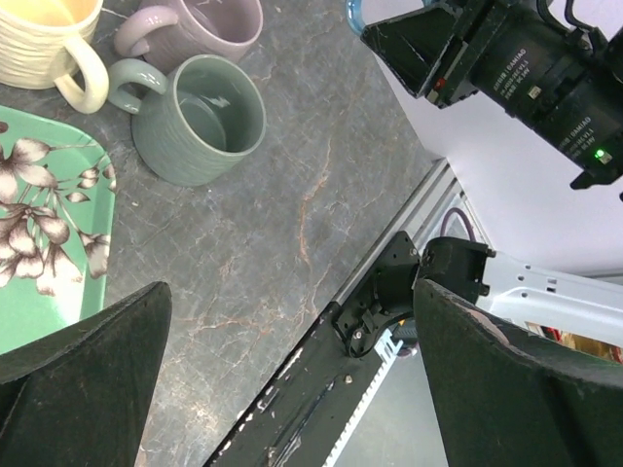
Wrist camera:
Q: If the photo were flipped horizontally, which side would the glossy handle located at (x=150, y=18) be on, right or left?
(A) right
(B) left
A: (A) right
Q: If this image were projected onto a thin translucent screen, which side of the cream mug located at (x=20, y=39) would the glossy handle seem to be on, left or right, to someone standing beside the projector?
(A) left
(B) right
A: (B) right
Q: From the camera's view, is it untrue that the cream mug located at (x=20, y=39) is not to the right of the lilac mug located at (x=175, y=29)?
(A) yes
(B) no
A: (B) no
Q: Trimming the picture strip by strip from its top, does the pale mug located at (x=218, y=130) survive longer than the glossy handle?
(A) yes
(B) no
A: (A) yes
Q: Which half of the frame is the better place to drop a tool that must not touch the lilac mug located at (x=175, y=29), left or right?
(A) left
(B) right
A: (B) right
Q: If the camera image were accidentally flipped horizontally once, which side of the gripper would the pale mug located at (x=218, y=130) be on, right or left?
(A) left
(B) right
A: (B) right
